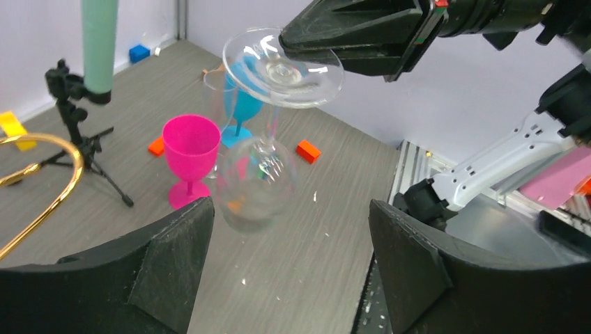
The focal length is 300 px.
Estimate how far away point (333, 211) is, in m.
0.63
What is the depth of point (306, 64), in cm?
17.7
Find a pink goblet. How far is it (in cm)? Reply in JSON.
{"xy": [192, 135], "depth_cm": 47.8}
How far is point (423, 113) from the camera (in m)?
0.78
